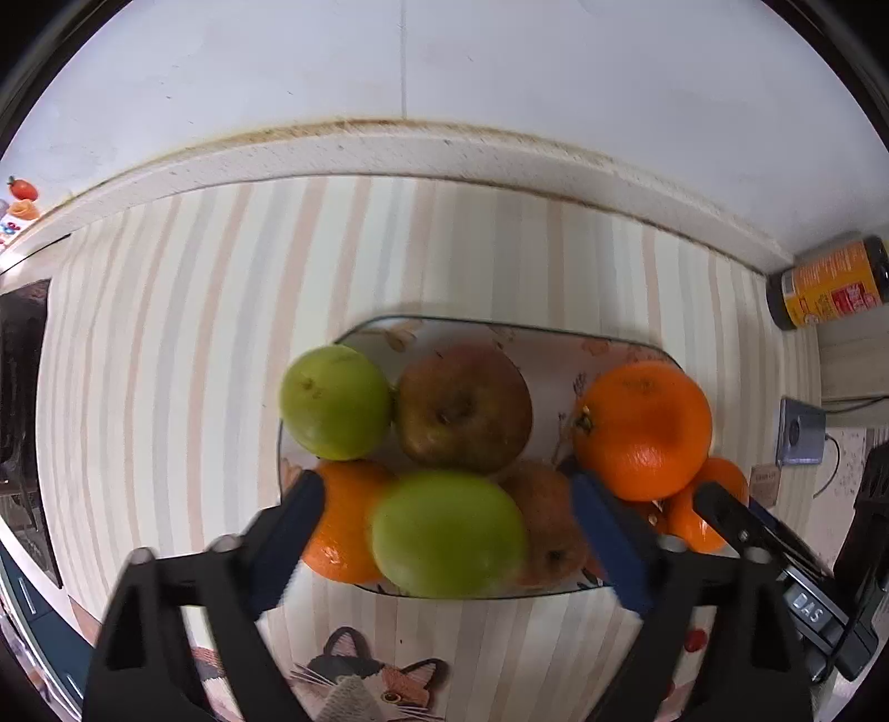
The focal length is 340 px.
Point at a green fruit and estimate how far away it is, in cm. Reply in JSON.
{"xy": [334, 399], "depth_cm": 13.0}
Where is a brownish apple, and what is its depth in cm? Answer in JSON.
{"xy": [464, 399], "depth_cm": 14.0}
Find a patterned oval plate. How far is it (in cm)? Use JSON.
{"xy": [557, 364], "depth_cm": 19.5}
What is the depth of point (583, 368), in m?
0.196
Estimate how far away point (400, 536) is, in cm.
10.7
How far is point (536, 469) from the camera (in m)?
0.163
